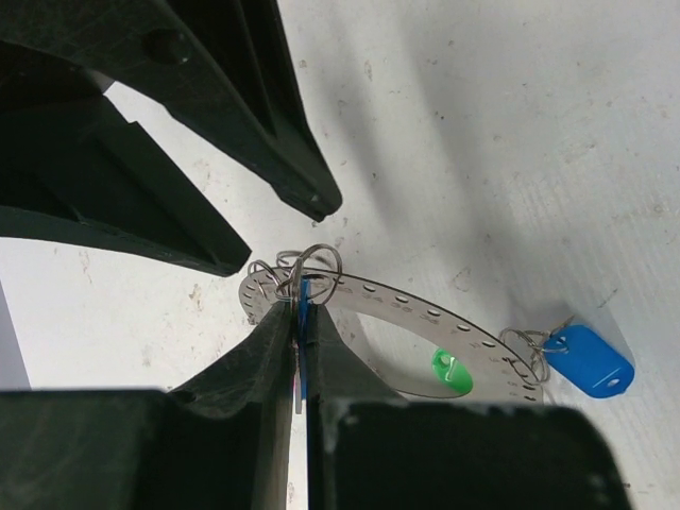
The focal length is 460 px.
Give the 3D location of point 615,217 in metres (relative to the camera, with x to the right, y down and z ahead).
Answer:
(0.116, -0.016, 0.198)

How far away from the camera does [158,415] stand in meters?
0.034

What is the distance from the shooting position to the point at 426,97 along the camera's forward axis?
23.4 cm

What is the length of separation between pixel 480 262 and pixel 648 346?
77 millimetres

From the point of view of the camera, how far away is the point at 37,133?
0.406 feet

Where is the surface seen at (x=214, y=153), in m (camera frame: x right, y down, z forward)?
(-0.088, -0.071, 0.318)

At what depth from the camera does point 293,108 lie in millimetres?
145

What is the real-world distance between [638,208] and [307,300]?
0.147 meters

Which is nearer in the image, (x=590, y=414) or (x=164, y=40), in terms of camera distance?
(x=164, y=40)

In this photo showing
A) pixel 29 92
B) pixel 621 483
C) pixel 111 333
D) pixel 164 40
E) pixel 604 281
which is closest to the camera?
pixel 621 483

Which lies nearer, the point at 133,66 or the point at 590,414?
the point at 133,66

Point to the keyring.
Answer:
(403,309)

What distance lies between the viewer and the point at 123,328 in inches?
16.14

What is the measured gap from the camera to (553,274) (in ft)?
0.702

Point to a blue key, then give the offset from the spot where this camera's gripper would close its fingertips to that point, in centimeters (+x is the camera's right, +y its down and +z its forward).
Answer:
(591, 361), offset (12.1, 2.7, 5.3)

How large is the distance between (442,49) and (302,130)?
0.119 meters

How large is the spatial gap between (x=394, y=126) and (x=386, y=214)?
0.046 m

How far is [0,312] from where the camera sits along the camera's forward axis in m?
0.565

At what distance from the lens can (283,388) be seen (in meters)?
0.097
